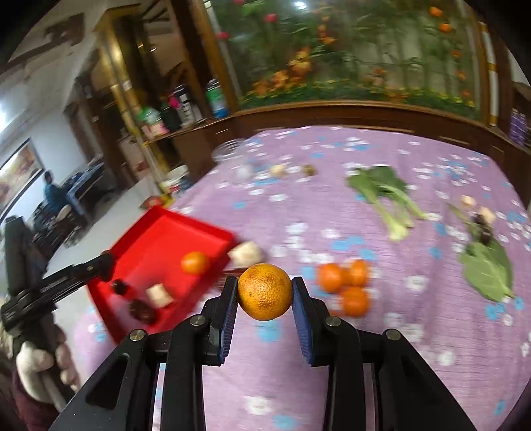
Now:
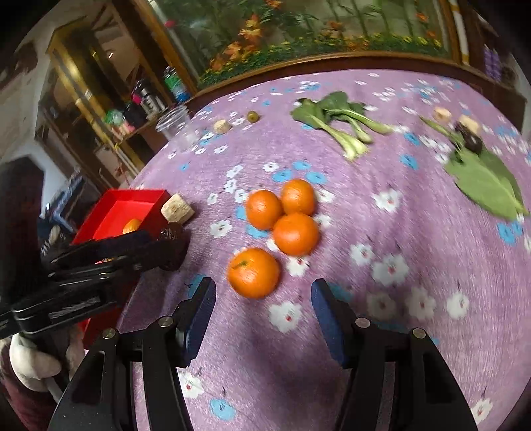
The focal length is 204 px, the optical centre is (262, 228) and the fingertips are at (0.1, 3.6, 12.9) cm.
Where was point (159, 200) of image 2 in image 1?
[228, 242]
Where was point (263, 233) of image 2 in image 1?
[327, 295]
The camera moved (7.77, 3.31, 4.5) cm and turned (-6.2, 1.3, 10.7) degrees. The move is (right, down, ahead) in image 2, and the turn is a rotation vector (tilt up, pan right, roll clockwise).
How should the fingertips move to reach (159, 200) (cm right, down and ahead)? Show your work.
Same point in image 1: (228, 242)
Lens distortion: too large to triangulate
Depth ≈ 23.1 cm
Right of the camera ≈ -13.0 cm
Down from the camera ≈ -3.6 cm
Offset = (right, down, depth) - fingertips = (-13.0, -3.6, 23.1) - (0.1, 3.6, 12.9) = (-13.1, -7.2, 10.2) cm
Would closing now pinch that exact spot? no
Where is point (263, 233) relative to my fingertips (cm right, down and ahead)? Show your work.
Same point in image 1: (327, 295)
Lens distortion: too large to triangulate
Depth ≈ 18.1 cm
Right of the camera = (x - centre x) × depth / focal length = (263 - 262) × 18.1 / 204 = 0.1 cm
Down from the camera = (y - centre y) × depth / focal length = (233 - 228) × 18.1 / 204 = 0.4 cm
Offset = (right, down, depth) - fingertips = (0.1, 0.4, 18.1) - (0.1, 3.6, 12.9) = (0.0, -3.2, 5.2) cm
Would closing now pinch that exact spot? no
